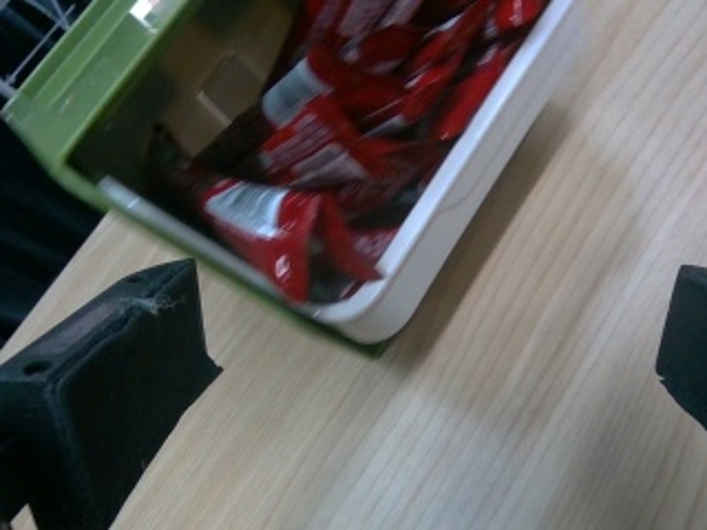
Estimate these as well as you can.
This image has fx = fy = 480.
Operator: How far into the scene is the red wrapped packets located at (283, 221), counting from the camera?
Robot: 0.119 m
Operator: Distance between point (180, 504) and the red wrapped packets located at (283, 221) please
Robot: 0.168 m
Operator: Would you say point (376, 162) sits under 0.07 m away from the camera? Return a boolean.
Robot: false
Operator: Which sits further from the lens, point (668, 467) or point (217, 301)?
Robot: point (217, 301)
Operator: By how much does the camera's distance to point (32, 23) exceed its distance to point (180, 504)?
Robot: 1.164 m
